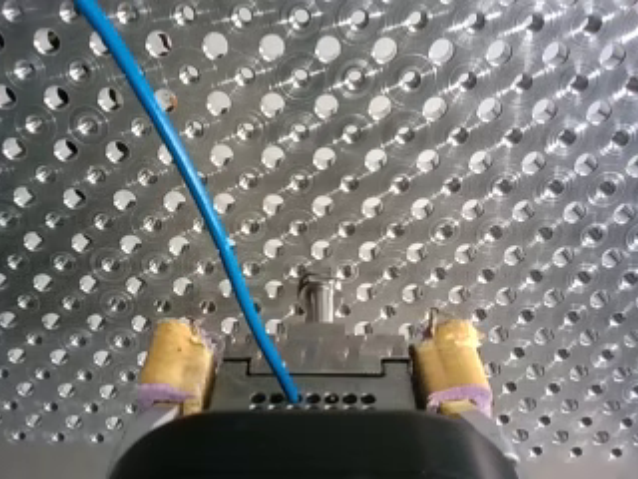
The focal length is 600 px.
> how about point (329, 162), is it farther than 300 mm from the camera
No.
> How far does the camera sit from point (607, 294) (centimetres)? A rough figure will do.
Approx. 26 cm.
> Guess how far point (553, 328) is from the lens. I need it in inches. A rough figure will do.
Approx. 11 in.
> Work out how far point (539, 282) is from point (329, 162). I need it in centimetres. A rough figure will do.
Approx. 10 cm.
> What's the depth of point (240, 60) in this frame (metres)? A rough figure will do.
Approx. 0.22 m.
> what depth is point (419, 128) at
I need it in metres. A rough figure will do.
Approx. 0.23 m.
